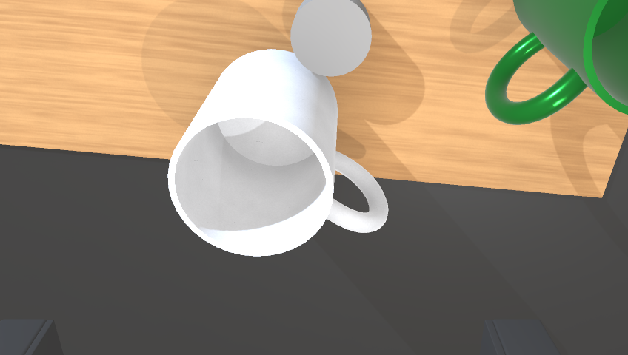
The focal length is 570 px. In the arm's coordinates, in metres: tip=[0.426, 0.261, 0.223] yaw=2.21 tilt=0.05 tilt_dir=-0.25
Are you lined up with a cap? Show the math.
Cap: at (331, 35)
Where the gripper would land: (323, 27)
Gap right in the picture ≈ 0.003 m
Gap up in the picture ≈ -0.004 m
Picture right, in the arm's axes = (cos(yaw), sin(yaw)) = (cos(2.21), sin(2.21)) = (-0.597, 0.803)
Picture up, in the arm's axes = (-sin(yaw), cos(yaw)) = (-0.803, -0.597)
Move = gap right * picture right + gap up * picture up = 0.003 * (-0.597, 0.803) + (-0.004) * (-0.803, -0.597) = (0.001, 0.005) m
Target = tip + move = (0.426, 0.261) + (0.001, 0.005) = (0.427, 0.266) m
Length of the move = sqrt(0.001^2 + 0.005^2) = 0.005 m
Lined up (within 0.02 m)? 0.005 < 0.02, so yes
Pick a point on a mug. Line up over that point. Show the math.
Mug: at (265, 163)
Where the gripper would land: (323, 27)
Gap right in the picture ≈ -0.037 m
Gap up in the picture ≈ -0.085 m
Picture right, in the arm's axes = (cos(yaw), sin(yaw)) = (cos(2.21), sin(2.21)) = (-0.597, 0.803)
Picture up, in the arm's axes = (-sin(yaw), cos(yaw)) = (-0.803, -0.597)
Move = gap right * picture right + gap up * picture up = -0.037 * (-0.597, 0.803) + (-0.085) * (-0.803, -0.597) = (0.090, 0.021) m
Target = tip + move = (0.426, 0.261) + (0.090, 0.021) = (0.516, 0.282) m
Length of the move = sqrt(0.090^2 + 0.021^2) = 0.092 m
Lined up to begin with (within 0.02 m)? 0.092 >= 0.02, so no
